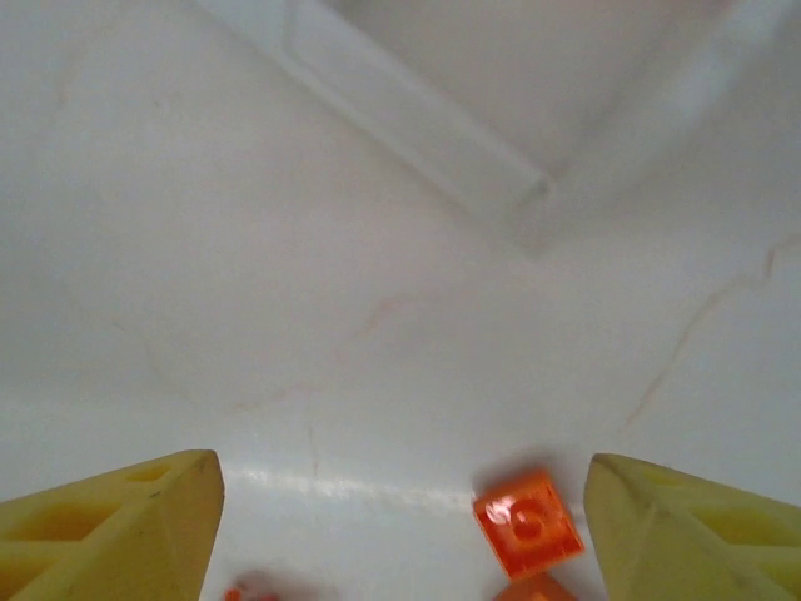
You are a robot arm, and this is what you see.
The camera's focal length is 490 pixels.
Question: In the tool frame, what is the left/right and up/down move toward the orange-red lego located at (523, 518)?
Answer: Right: 45 millimeters and down: 84 millimeters

Question: How far forward must the end effector still travel before its fingertips draw even with the orange-red lego located at (523, 518)?
Answer: ~59 millimeters

